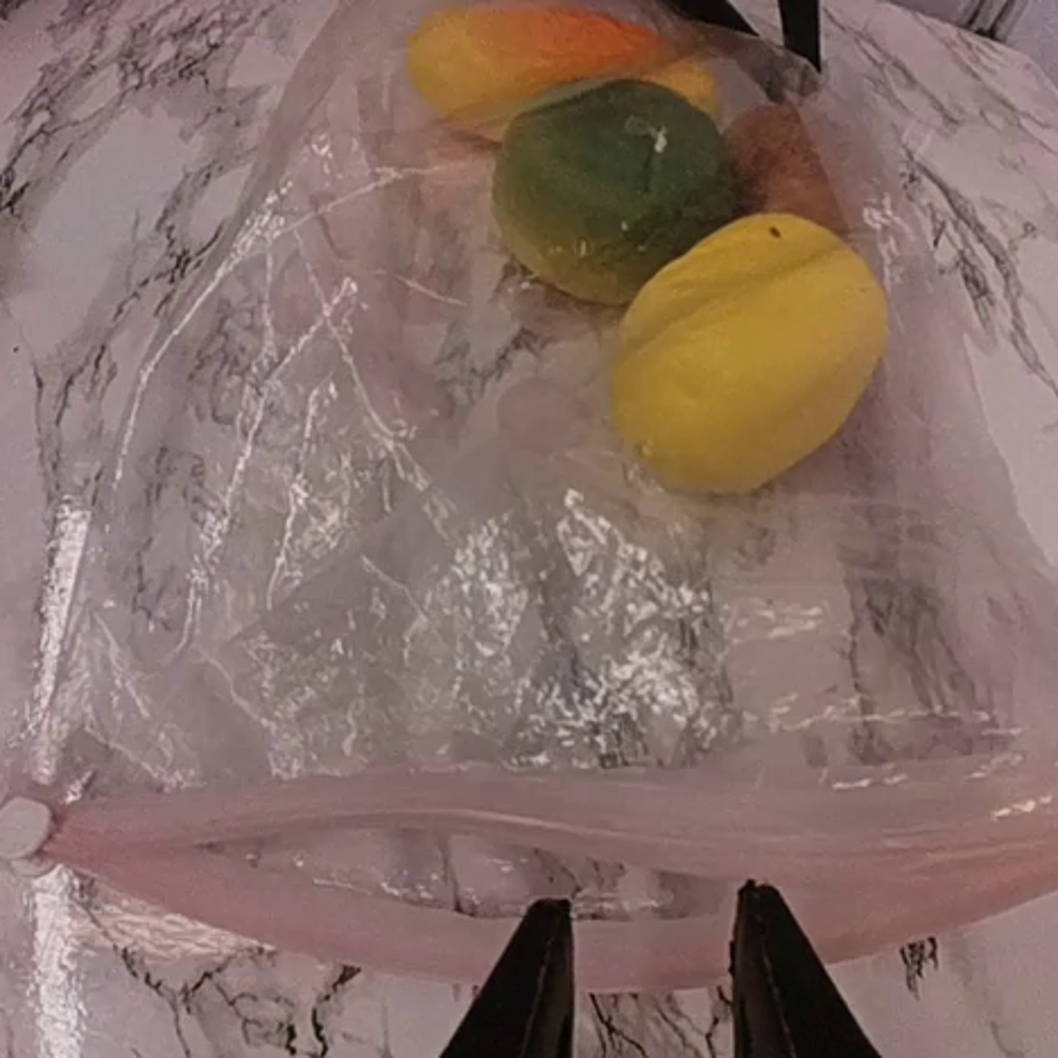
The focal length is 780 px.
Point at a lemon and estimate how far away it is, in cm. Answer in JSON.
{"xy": [753, 340], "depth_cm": 17.1}
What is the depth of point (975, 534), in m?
0.24
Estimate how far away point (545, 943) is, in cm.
7.9
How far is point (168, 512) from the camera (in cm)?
17.5
